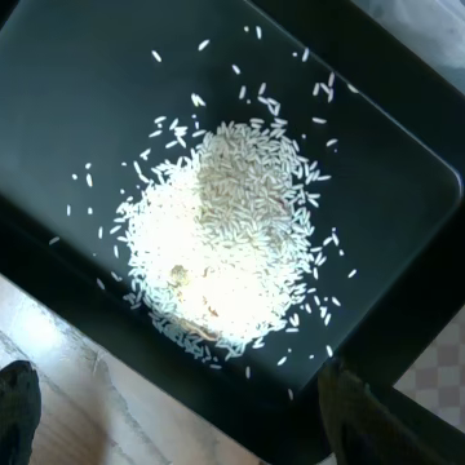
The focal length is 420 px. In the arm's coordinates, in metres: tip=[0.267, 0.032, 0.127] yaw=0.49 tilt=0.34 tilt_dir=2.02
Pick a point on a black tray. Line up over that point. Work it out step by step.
Black tray: pixel (27, 107)
Spot straight below the gripper: (171, 267)
Error right in the picture ≈ -0.075 m
Error up in the picture ≈ 0.084 m
Picture right, in the arm's axes = (cos(yaw), sin(yaw)) = (cos(0.49), sin(0.49)) = (0.882, 0.471)
Picture up, in the arm's axes = (-sin(yaw), cos(yaw)) = (-0.471, 0.882)
Move = error right × picture right + error up × picture up = -0.075 × (0.882, 0.471) + 0.084 × (-0.471, 0.882) = (-0.106, 0.039) m
Target = tip + move = (0.267, 0.032) + (-0.106, 0.039) = (0.161, 0.071) m
Length of the move = √((-0.106)² + 0.039²) = 0.113 m
Lined up already (within 0.02 m)? 0.113 ≥ 0.02, so no
